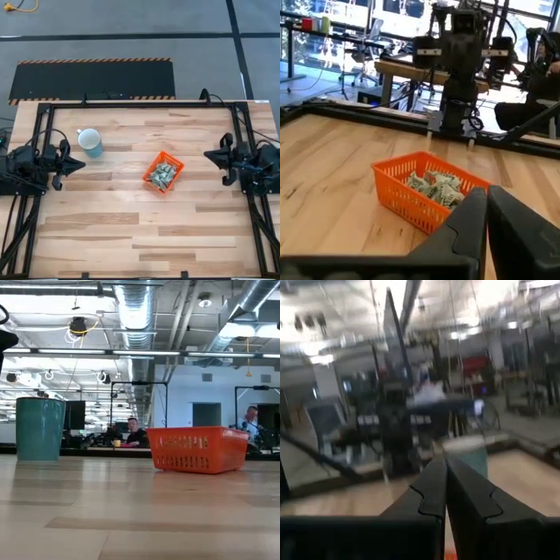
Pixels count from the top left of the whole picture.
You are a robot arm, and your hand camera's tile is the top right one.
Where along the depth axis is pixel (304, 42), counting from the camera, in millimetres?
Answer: roughly 3991 millimetres
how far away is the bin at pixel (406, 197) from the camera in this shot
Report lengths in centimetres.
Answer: roughly 38.3 centimetres
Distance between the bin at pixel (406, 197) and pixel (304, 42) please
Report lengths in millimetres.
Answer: roughly 4084 millimetres
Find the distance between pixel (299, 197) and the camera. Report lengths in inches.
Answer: roughly 16.4 inches
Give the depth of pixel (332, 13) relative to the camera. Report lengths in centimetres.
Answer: roughly 391.7 centimetres
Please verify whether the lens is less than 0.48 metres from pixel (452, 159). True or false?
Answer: false
